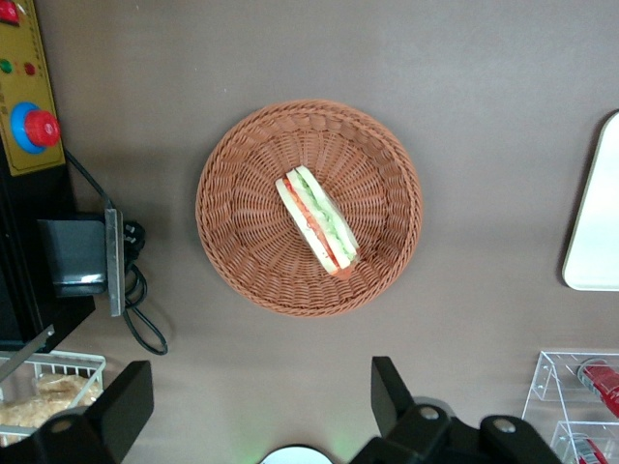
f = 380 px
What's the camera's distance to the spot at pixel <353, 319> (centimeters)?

60.8

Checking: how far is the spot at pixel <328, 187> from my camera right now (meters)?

0.515

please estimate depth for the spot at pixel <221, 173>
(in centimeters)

48.5

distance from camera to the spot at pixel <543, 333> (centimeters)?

61.5

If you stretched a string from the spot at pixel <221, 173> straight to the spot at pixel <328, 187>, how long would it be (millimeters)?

144

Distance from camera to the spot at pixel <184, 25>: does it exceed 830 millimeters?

no

